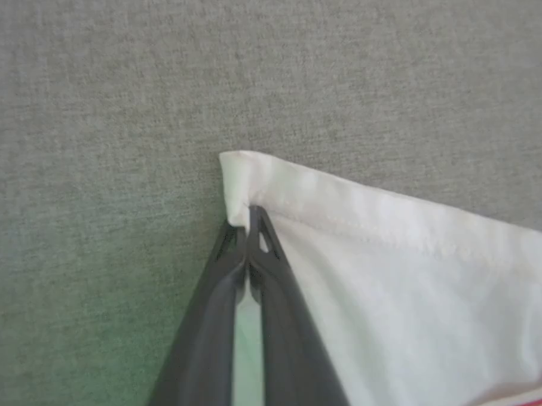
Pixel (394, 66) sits 10 cm from the camera.
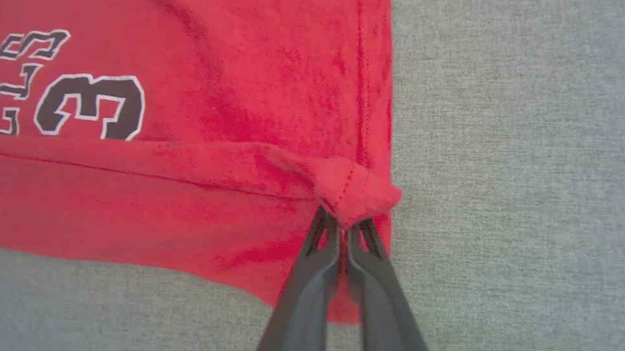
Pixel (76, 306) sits 18 cm from the camera.
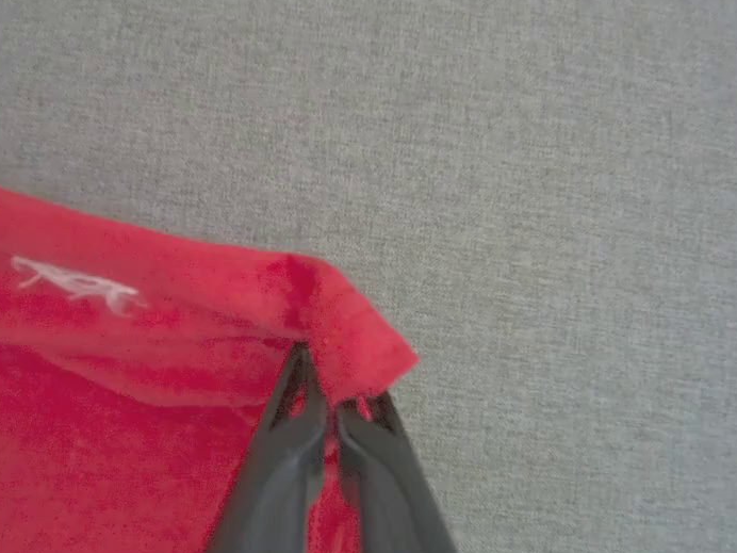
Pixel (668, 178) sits 18 cm from the camera.
